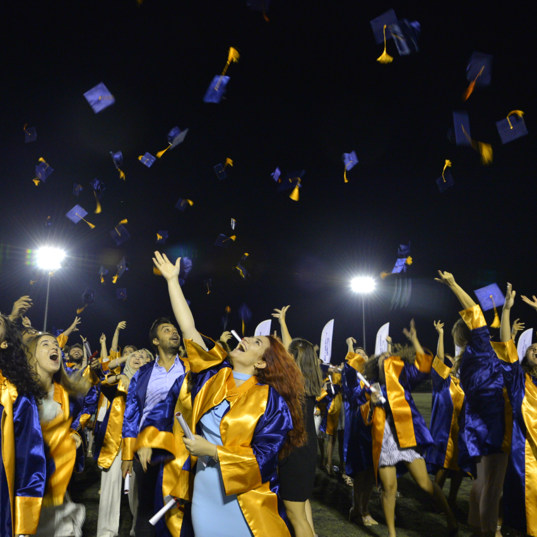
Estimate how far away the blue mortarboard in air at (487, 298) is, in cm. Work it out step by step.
Edges: (479, 303), (503, 293)
True size ≈ 26.5 cm
Size in the image = √((503 − 479)² + (303 − 293)²) = 26 px
Focal length ≈ 470 px
Depth = focal length × true size / size in the image = 470 × 26.5 / 26 = 479.0 cm
